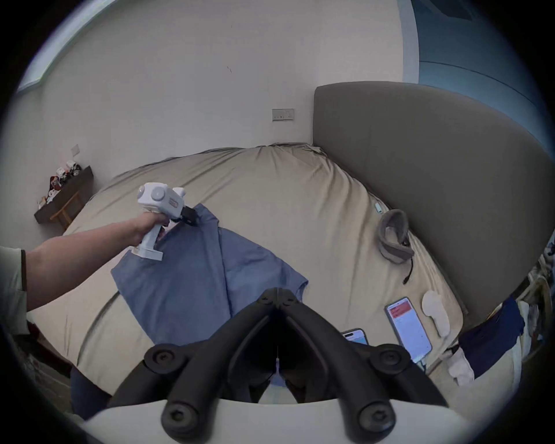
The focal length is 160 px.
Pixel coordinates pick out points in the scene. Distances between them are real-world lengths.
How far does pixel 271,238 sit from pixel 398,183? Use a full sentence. The vector from pixel 398,183 to pixel 271,238 has a length of 50.8 centimetres.
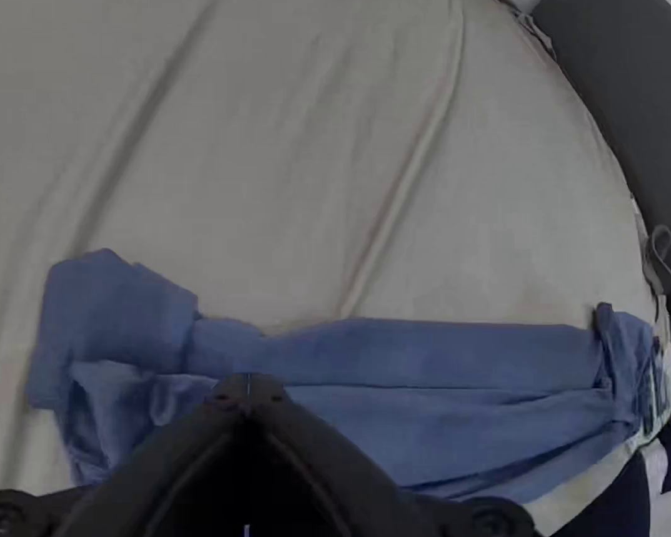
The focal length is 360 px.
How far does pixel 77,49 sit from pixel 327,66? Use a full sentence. The vector from pixel 327,66 to pixel 77,49 has a length of 22.0 centimetres.
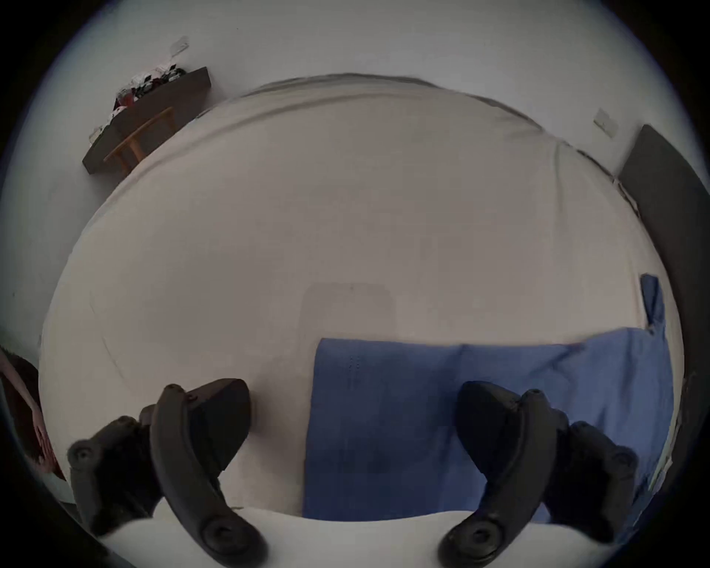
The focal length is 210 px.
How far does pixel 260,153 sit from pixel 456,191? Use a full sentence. The vector from pixel 456,191 to pixel 260,153 has a length of 22.1 centimetres.
